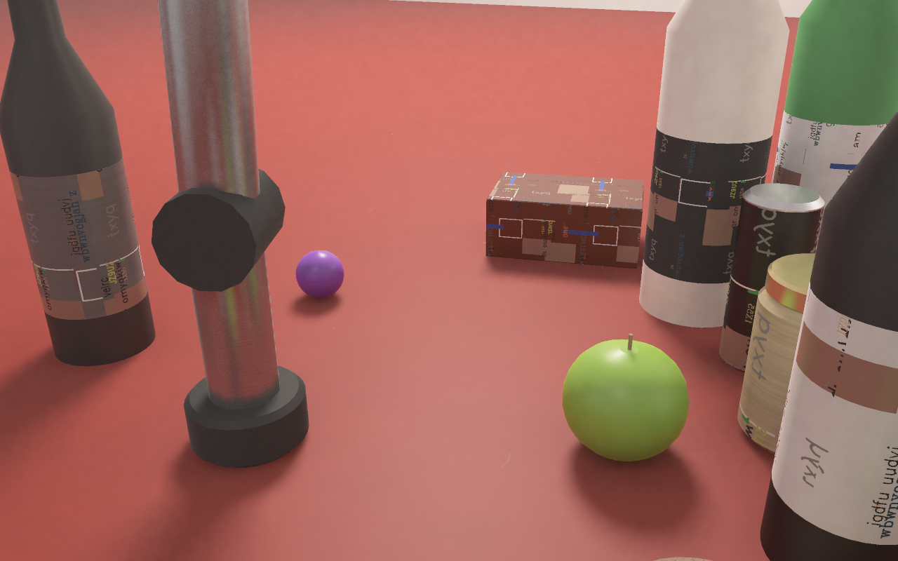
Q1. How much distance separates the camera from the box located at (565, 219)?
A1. 756 millimetres

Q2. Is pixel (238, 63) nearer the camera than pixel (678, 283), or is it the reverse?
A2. Pixel (238, 63)

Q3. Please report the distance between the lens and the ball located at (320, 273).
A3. 681 millimetres

